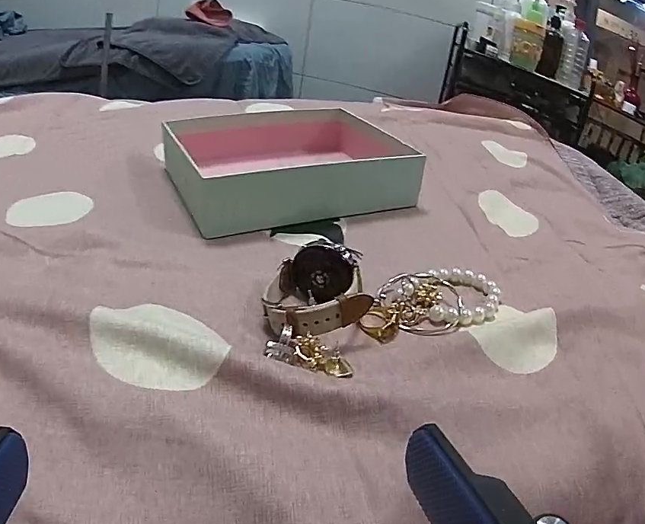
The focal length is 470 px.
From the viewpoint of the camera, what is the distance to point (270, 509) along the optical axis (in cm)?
15.6

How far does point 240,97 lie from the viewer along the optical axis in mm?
1068

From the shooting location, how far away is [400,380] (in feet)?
0.745

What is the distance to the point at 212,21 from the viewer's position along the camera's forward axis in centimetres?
102.6

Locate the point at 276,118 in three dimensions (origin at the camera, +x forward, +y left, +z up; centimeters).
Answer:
(46.8, 4.3, 14.8)

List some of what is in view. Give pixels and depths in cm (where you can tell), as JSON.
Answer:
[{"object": "white pearl bracelet", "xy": [470, 298]}, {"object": "box", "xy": [291, 175], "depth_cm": 33.9}, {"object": "tan leather strap", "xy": [340, 314], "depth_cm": 23.9}]

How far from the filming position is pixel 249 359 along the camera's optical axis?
20.8 centimetres

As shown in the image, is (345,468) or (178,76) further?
(178,76)

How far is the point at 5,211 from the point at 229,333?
21.8 centimetres

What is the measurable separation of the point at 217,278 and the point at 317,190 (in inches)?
4.62

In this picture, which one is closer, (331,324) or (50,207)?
(331,324)

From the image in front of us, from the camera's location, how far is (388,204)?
401 mm

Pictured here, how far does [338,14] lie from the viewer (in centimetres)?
144.6

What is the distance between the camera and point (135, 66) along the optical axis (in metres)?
0.920

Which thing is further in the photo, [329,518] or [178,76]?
[178,76]

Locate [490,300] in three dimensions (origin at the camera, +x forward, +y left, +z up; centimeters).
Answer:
(29.5, -11.2, -2.3)

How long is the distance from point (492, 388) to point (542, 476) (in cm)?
5.8

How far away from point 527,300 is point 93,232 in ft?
0.999
